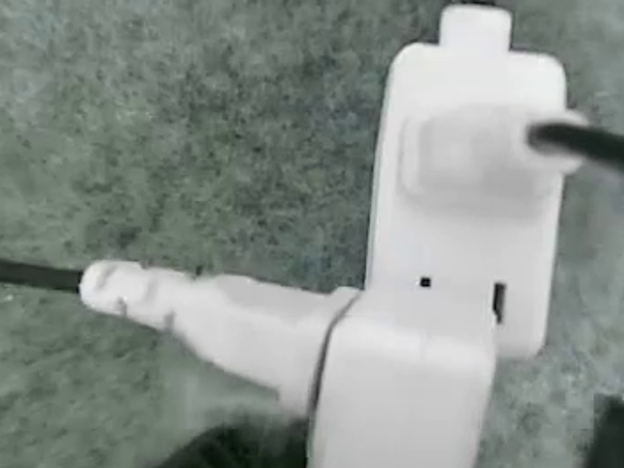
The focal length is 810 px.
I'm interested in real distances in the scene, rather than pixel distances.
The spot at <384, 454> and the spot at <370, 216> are 4.6cm apart.
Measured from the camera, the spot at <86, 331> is 14.9cm away.
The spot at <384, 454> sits 11.2cm from the camera.
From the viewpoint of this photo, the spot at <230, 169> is 14.6cm away.
